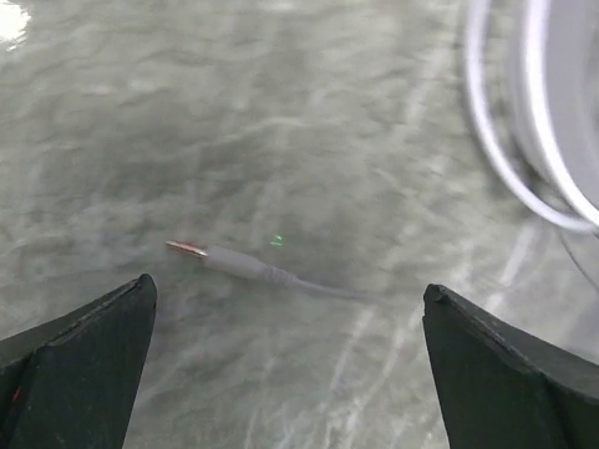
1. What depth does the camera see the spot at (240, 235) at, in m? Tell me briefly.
Around 0.188 m.
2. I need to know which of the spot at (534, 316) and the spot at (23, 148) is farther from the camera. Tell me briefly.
It would be the spot at (534, 316).
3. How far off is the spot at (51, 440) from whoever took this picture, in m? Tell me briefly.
Depth: 0.091 m.
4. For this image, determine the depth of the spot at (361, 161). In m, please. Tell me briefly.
Roughly 0.207 m.
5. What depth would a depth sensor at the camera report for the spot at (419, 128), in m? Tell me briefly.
I'd estimate 0.217 m.
